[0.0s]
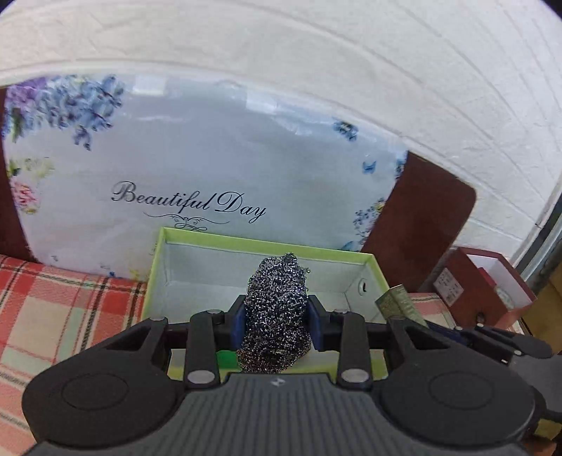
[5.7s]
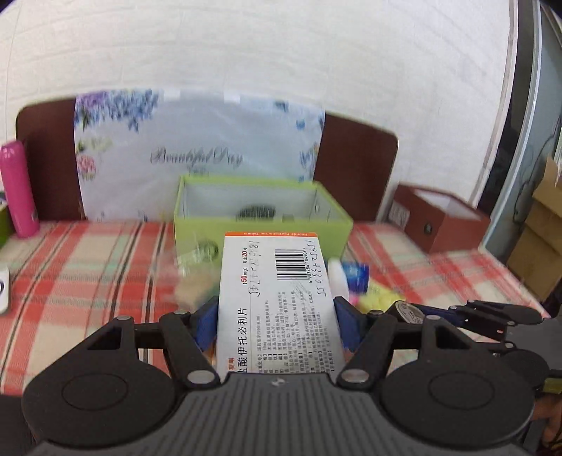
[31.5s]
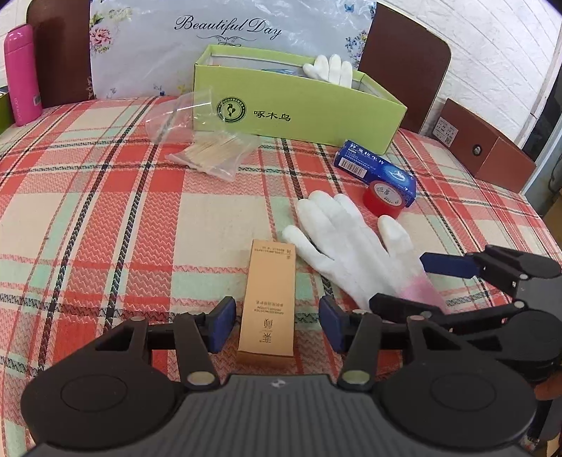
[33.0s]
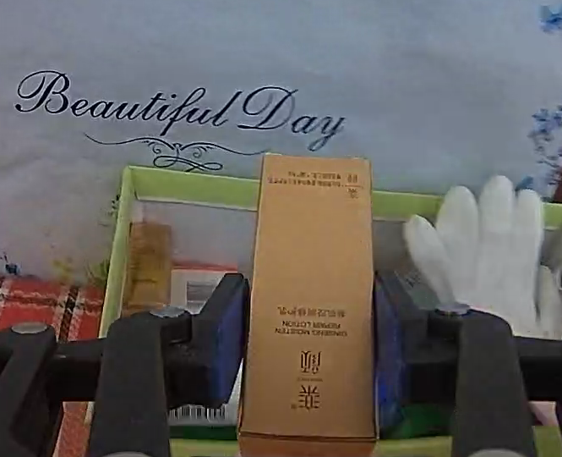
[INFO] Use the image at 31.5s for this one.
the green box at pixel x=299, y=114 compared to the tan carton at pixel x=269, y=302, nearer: the tan carton
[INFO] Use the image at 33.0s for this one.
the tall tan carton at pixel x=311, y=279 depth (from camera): 13.9 cm
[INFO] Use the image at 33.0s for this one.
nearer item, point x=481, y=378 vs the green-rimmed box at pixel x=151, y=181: point x=481, y=378
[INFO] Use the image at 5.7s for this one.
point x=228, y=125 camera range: 43.6 cm
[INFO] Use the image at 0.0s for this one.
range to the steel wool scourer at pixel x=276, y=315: 12.9 cm
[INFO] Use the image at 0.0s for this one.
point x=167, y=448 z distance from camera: 3.4 cm
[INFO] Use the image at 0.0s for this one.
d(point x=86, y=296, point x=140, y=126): 22.3 cm
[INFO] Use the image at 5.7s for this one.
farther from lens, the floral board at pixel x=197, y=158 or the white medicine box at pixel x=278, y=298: the floral board
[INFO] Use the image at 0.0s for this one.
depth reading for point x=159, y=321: 9.2 cm
